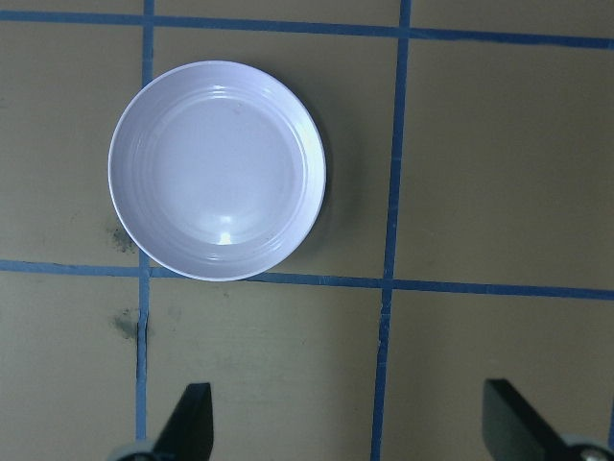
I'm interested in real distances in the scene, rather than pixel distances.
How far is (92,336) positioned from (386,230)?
12.26 inches

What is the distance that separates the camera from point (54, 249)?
0.438 meters

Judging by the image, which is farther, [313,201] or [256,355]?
[256,355]

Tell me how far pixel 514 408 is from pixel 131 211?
373mm

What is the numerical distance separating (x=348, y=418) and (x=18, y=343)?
0.342 m

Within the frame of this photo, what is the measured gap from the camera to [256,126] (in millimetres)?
421

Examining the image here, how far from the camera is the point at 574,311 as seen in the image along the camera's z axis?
0.436 meters

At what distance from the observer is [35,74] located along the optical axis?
0.425m

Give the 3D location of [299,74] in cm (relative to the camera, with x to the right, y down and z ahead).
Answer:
(-1.2, -14.6, 42.2)

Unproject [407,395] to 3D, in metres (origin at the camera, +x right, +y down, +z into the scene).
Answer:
(0.095, 0.168, 0.445)

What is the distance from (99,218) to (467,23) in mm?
400

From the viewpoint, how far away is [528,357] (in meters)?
0.440

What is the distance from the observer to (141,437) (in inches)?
17.78

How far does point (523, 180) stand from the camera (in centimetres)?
42.7

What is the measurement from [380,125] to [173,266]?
0.776ft

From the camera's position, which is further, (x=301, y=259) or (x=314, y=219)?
(x=301, y=259)

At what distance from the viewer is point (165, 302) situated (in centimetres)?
44.0

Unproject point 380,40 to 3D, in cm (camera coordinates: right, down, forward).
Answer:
(6.4, -17.6, 41.9)

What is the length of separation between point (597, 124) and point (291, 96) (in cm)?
29.3

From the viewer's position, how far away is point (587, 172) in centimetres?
42.6
